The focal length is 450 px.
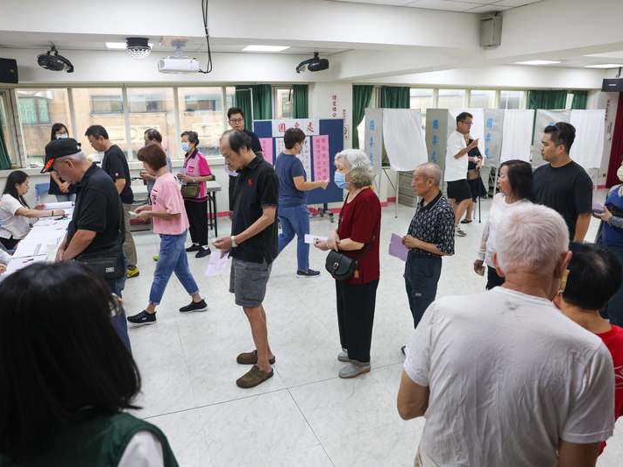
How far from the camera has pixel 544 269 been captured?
109cm

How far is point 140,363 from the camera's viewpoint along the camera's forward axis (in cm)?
313

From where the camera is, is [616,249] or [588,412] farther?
[616,249]

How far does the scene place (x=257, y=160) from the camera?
105 inches

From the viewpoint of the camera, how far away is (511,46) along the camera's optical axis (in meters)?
4.62

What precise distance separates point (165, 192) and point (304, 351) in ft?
5.22

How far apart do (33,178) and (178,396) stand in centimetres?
580

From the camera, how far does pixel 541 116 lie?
857 centimetres

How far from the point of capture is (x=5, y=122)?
23.0 ft

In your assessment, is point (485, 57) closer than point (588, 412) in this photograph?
No

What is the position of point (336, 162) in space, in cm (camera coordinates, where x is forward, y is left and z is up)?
(283, -16, 44)

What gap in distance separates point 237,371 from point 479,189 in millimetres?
5636

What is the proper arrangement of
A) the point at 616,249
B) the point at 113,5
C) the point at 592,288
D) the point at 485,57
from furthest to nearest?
the point at 485,57
the point at 113,5
the point at 616,249
the point at 592,288

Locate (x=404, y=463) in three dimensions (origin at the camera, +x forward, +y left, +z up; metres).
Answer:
(2.21, -0.46, -1.13)

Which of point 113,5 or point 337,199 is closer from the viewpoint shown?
point 113,5

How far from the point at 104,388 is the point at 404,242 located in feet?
7.53

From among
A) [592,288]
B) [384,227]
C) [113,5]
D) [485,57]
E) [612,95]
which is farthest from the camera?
[612,95]

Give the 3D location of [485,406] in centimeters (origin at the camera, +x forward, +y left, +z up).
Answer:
(109, -42, -42)

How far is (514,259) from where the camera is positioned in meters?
1.12

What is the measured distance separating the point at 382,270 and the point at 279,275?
117cm

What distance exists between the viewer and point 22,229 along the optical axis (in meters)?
4.33

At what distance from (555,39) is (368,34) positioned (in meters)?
1.73

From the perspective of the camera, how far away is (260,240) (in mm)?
2671
